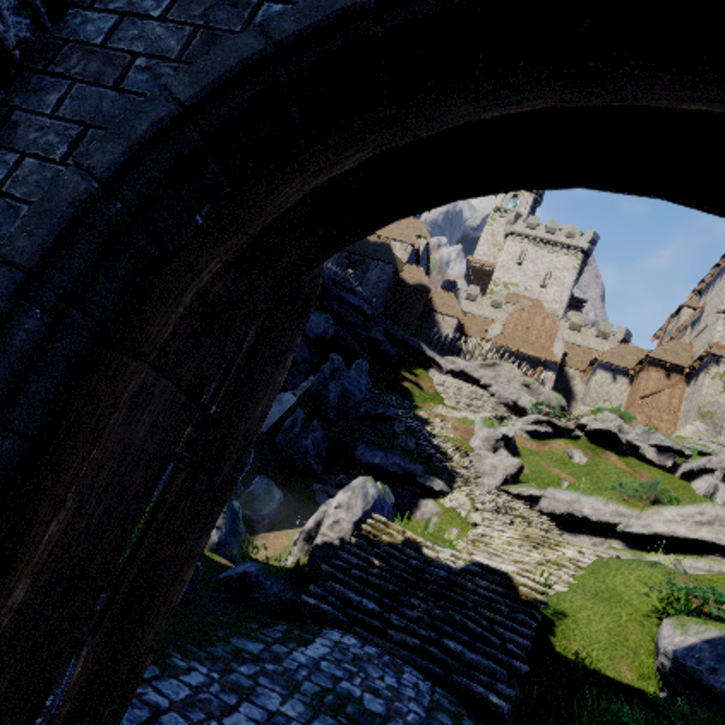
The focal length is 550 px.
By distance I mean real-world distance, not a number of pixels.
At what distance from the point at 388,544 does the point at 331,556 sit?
1242 mm

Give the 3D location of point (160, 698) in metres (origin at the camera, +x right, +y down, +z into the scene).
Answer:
(-1.72, 2.86, 4.47)

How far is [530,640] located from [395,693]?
4.80 metres

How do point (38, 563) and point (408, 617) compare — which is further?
point (408, 617)

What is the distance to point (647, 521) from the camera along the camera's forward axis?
60.4ft

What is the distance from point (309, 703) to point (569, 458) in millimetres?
25527

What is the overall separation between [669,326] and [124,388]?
6061cm

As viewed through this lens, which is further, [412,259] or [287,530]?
[412,259]

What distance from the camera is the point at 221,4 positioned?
2.17 meters

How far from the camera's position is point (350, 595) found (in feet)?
31.3

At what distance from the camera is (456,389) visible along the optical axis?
3795 cm

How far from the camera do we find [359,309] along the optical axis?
35.2 m

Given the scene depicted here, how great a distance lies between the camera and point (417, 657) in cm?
864

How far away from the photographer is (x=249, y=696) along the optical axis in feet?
17.2

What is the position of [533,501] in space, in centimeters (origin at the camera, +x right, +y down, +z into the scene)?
(703, 581, 2284)

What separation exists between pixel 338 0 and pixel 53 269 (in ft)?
3.79

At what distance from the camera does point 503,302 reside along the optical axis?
65283 mm

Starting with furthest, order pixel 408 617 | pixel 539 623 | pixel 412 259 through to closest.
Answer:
pixel 412 259 → pixel 539 623 → pixel 408 617

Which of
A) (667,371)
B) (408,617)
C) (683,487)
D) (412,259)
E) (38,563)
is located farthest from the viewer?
(412,259)

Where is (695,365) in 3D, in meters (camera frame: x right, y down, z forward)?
(23.75, 0.39, 40.60)

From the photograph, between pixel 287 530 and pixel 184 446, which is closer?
pixel 184 446

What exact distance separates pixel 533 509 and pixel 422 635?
1450 cm

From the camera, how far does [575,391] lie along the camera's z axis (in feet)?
160
